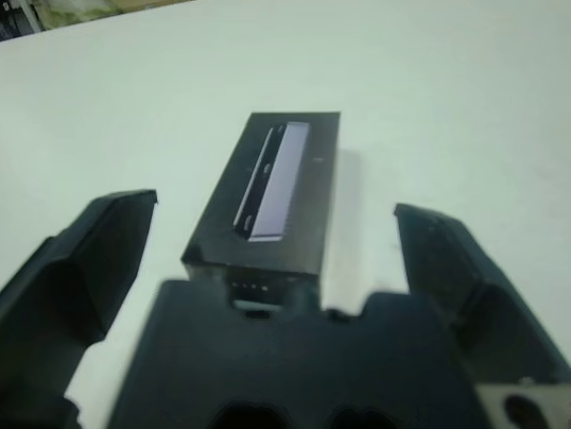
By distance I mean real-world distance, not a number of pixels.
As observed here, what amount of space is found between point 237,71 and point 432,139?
0.197m

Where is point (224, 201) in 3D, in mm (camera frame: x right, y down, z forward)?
(-28, -6, 143)

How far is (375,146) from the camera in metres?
0.204

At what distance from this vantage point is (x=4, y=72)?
0.384m

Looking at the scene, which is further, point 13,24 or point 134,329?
point 13,24

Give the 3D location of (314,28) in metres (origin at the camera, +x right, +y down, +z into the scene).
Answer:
(0.034, -0.216, 0.375)

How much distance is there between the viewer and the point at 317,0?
456mm

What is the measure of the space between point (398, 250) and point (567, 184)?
0.101 metres

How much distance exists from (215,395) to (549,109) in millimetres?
272

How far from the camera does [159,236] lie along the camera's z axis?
165mm

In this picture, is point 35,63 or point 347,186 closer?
point 347,186

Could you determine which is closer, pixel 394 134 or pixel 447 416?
pixel 447 416

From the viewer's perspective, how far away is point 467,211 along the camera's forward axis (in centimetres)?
15.9

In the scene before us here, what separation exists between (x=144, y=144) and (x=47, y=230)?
0.292 ft

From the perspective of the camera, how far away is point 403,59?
0.290 meters

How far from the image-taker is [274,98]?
0.263m

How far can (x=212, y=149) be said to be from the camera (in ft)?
0.719

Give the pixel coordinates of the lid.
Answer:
(269, 190)
